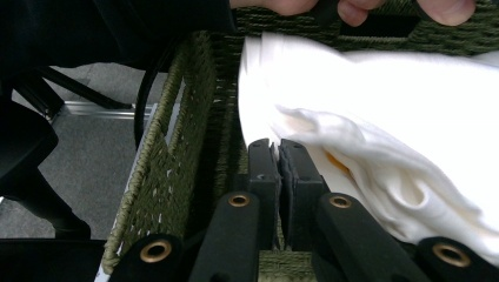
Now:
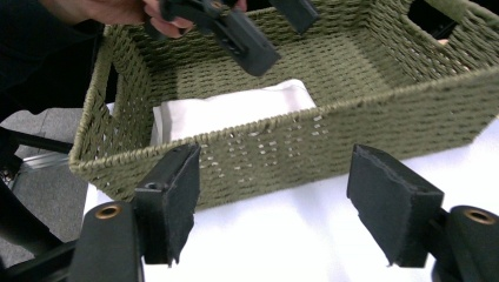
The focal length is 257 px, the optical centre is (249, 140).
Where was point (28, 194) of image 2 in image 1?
[62, 138]
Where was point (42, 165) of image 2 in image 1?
[80, 112]
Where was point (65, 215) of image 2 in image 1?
[89, 169]
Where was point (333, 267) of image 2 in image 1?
out of view
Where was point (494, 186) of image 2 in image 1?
out of view
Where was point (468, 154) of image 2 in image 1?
out of view
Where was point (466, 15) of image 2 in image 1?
out of view
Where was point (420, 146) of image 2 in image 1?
out of view
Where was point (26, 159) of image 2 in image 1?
[67, 102]
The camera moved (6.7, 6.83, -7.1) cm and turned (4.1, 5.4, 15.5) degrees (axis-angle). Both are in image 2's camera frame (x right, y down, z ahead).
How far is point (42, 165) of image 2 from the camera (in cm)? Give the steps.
Same point in image 1: (80, 112)
Lens distortion: small
Without the rotation = (80, 112) rotated by (-4.1, -5.4, -15.5) degrees = (44, 182)
Parallax in y = 182 - 165 = 17 px
Pixels from centre = 182 - 140 = 42 px
Depth = (focal length * move down - pixels from centre * move ahead) / parallax = (257 * 6.83 - 42 * (-7.1)) / 17 = (1755.31 - (-298.2)) / 17 = 2053.51 / 17 = 120.8 cm
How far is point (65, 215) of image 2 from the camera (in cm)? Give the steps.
Same point in image 1: (89, 169)
Lens distortion: small
Without the rotation = (89, 169) rotated by (-4.1, -5.4, -15.5) degrees = (68, 239)
Parallax in y = 239 - 215 = 24 px
Pixels from centre = 239 - 140 = 99 px
Depth = (focal length * move down - pixels from centre * move ahead) / parallax = (257 * 6.83 - 99 * (-7.1)) / 24 = (1755.31 - (-702.9)) / 24 = 2458.21 / 24 = 102.4 cm
